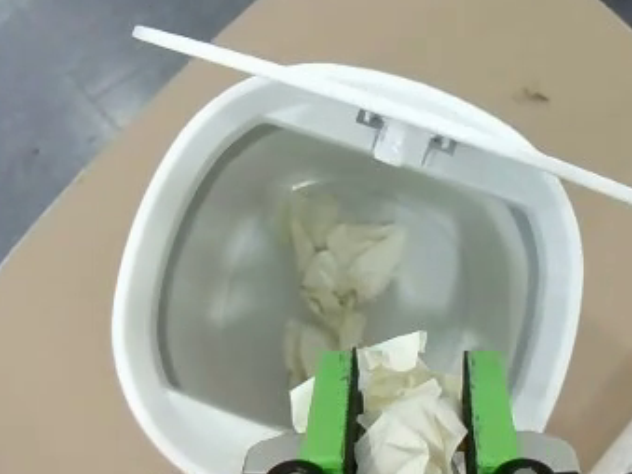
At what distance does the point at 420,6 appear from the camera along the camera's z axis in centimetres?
34.4

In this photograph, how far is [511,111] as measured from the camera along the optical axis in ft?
1.096

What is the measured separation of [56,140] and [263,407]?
112.7 centimetres

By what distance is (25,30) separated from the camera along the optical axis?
131.5cm

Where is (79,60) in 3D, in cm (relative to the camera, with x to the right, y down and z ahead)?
(-49.3, -34.9, 130.0)

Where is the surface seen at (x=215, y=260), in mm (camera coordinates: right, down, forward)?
(-43, 10, 283)

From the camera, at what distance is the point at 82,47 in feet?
4.274

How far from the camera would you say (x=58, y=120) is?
1.285 m

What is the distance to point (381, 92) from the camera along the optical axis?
0.187m

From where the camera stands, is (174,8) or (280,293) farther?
(174,8)

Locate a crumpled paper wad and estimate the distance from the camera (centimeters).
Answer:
(399, 463), 12.8 centimeters

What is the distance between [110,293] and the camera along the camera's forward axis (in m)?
0.332

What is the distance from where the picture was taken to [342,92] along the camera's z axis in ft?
0.599

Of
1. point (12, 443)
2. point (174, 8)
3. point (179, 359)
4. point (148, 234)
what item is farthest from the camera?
point (174, 8)

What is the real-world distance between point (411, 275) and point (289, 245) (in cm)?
5.8

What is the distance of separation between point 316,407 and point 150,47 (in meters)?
1.284

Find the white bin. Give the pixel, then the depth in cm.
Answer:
[151, 301], 20.2 cm

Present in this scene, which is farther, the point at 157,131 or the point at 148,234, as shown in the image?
the point at 157,131

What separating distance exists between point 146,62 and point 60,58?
193 mm
